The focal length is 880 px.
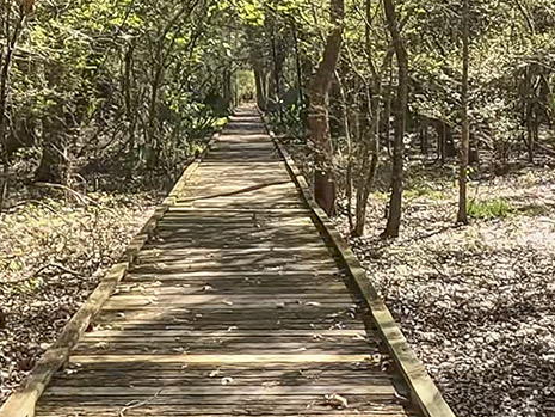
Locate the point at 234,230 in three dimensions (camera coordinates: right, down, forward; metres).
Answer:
(-0.55, 0.28, 11.23)

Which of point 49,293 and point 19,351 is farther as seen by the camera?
point 49,293

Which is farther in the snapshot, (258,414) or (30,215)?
(30,215)

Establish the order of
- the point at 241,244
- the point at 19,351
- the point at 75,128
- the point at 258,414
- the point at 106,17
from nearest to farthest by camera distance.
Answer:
the point at 258,414, the point at 19,351, the point at 241,244, the point at 106,17, the point at 75,128

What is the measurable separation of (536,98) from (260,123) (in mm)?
16396

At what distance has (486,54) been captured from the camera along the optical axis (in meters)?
16.3

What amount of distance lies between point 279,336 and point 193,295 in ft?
4.82

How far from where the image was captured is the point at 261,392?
16.8 feet

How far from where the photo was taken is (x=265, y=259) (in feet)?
30.7

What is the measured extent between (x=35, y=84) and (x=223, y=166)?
6.46 metres

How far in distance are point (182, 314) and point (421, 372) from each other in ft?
7.77

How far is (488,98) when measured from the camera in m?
21.0

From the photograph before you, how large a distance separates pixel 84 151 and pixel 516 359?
12.2 meters

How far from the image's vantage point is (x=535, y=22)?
2051cm

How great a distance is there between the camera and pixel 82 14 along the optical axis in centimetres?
1331

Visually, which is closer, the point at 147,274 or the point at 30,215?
the point at 147,274

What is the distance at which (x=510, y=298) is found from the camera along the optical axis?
32.6 ft

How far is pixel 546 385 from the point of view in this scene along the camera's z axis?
7.22 meters

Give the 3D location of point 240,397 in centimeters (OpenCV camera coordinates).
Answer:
(-22, 110, 503)

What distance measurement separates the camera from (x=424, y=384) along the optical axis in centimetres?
504

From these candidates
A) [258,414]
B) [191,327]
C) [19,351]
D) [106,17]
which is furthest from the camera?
[106,17]

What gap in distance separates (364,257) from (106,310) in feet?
18.7

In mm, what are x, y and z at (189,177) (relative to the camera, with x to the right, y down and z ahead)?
(-1708, -586, 16938)
